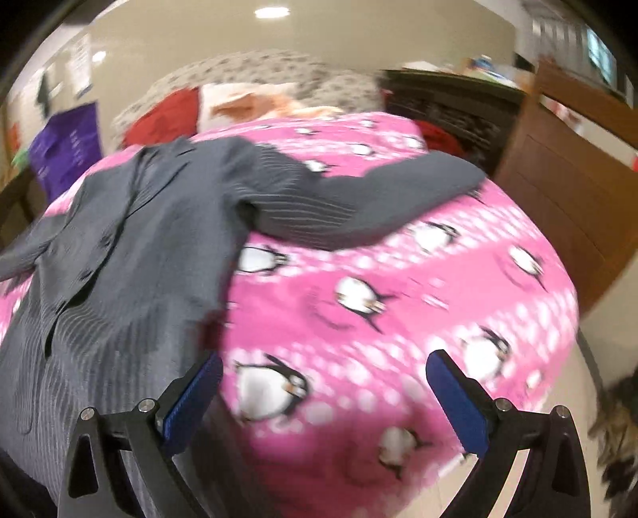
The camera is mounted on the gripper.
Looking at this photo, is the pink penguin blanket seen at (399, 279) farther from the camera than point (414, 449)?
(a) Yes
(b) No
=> a
